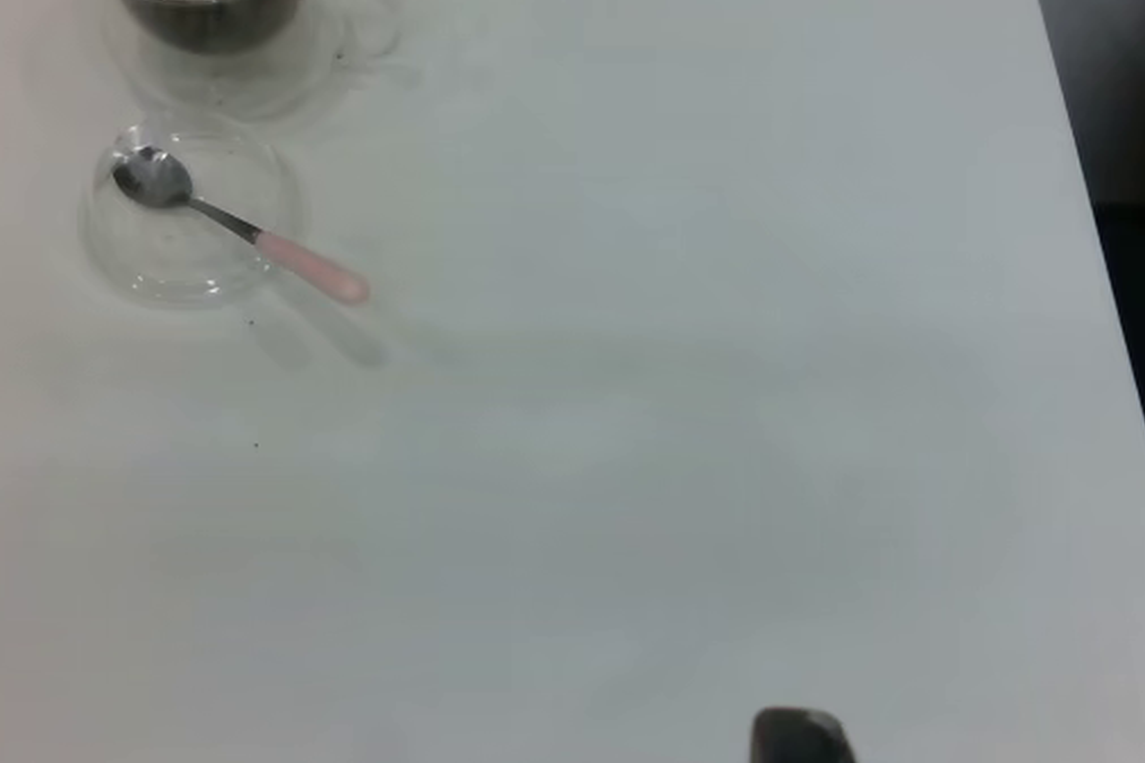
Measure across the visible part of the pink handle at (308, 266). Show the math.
Real size ~ 5.1 cm
Opposite edges: (256, 238), (366, 297)
Size in the image = sqrt((366 - 256)**2 + (297 - 238)**2) = 125 px
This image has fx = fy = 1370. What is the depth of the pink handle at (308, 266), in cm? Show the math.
Distance from the camera = focal length * real size / size in the image = 1370 * 5.1 / 125 = 55.9 cm
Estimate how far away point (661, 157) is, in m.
0.58
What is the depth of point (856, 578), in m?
0.49
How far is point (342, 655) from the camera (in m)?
0.47
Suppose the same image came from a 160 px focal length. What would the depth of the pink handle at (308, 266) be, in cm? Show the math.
Distance from the camera = focal length * real size / size in the image = 160 * 5.1 / 125 = 6.5 cm
